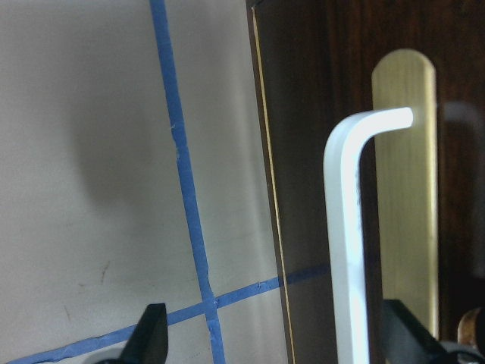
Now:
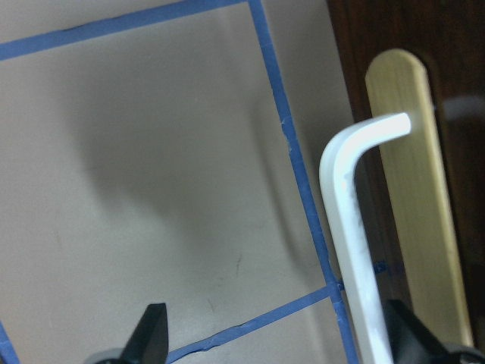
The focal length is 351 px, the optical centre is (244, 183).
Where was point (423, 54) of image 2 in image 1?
moved
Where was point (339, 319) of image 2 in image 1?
[211, 338]
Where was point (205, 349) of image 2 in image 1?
[55, 360]
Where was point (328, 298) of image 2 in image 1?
[203, 315]
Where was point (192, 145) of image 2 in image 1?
[65, 137]
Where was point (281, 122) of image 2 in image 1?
[171, 126]
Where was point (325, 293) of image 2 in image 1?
[200, 309]
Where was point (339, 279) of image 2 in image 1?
[217, 296]
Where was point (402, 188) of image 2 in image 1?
moved
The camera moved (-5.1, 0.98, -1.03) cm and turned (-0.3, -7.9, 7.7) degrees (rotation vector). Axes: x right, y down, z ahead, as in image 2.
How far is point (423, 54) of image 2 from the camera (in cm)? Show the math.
In image 1: it moved, so can't triangulate
Estimated depth ≈ 15.7 cm
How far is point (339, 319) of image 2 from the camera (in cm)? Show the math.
In image 1: (211, 338)
Lens distortion: small
With the camera's turn undone = (211, 338) rotated by (0.3, 7.9, -7.7) degrees = (280, 336)
Shift in x = 280 - 339 = -59 px
Pixels from centre = 280 - 244 = 36 px
Depth = (focal length × move right - pixels from centre × move ahead) / shift = (351 × (-5.1) - 36 × (-1.03)) / (-59) = (-1790.1 - (-37.08)) / (-59) = -1753.02 / (-59) = 29.7 cm
